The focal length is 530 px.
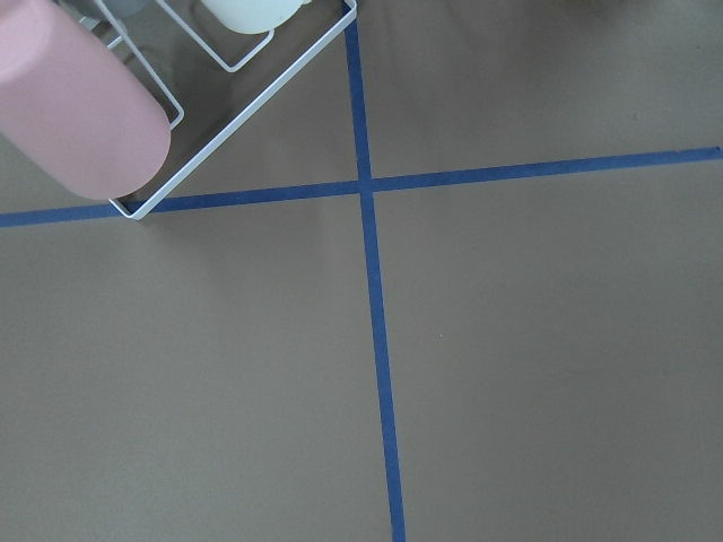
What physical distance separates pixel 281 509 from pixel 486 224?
262 mm

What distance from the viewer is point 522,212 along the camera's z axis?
392 mm

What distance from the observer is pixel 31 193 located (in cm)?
39.3

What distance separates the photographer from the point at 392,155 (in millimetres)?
392

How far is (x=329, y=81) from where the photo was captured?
392mm

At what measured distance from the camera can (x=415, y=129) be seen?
392 millimetres

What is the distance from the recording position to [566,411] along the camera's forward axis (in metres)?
0.392

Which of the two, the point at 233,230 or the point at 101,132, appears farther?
the point at 233,230

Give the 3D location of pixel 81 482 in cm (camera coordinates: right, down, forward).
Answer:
(-21.0, 15.7, 39.3)

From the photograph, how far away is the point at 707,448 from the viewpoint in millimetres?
391

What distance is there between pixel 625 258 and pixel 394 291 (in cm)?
17.3

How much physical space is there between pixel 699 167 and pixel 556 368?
0.185 m

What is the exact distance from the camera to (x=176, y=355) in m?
0.393

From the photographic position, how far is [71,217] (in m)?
0.393

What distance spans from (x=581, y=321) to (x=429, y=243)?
0.416 feet

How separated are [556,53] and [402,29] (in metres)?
0.116

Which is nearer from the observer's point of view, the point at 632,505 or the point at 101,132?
the point at 101,132

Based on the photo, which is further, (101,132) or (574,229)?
(574,229)

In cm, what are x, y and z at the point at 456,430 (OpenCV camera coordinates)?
(7.1, 11.7, 39.2)

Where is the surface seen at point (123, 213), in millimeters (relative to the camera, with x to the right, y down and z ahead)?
(-173, -44, 382)

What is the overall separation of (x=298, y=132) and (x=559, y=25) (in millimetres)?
211
